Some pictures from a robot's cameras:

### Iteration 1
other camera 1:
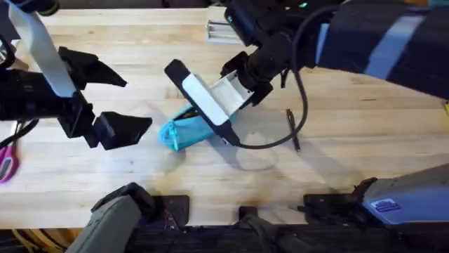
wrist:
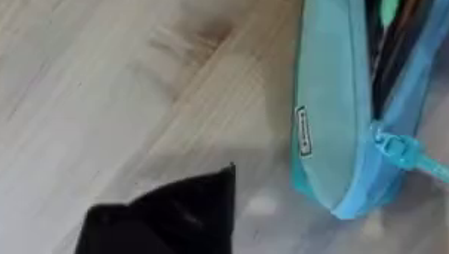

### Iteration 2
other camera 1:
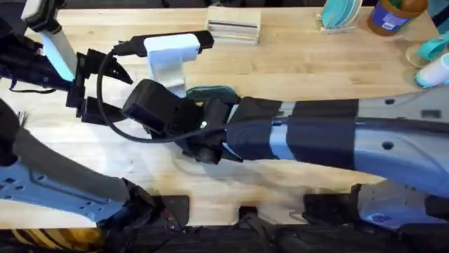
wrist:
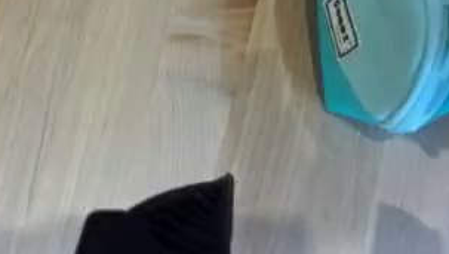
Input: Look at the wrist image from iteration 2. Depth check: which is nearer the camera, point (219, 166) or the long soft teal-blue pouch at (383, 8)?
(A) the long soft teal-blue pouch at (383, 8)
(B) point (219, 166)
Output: (A) the long soft teal-blue pouch at (383, 8)
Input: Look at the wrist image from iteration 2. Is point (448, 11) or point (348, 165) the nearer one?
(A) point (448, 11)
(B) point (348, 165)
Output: (A) point (448, 11)
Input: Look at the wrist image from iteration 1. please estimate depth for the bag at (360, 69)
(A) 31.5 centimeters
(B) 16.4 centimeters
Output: (A) 31.5 centimeters
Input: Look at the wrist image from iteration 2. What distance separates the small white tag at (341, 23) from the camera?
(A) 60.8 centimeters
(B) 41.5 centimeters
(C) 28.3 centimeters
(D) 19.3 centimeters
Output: (C) 28.3 centimeters
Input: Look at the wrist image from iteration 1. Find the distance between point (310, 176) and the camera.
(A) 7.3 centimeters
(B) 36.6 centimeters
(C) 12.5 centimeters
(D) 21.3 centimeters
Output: (B) 36.6 centimeters
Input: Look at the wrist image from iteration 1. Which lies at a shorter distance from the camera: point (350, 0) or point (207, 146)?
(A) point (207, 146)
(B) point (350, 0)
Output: (B) point (350, 0)
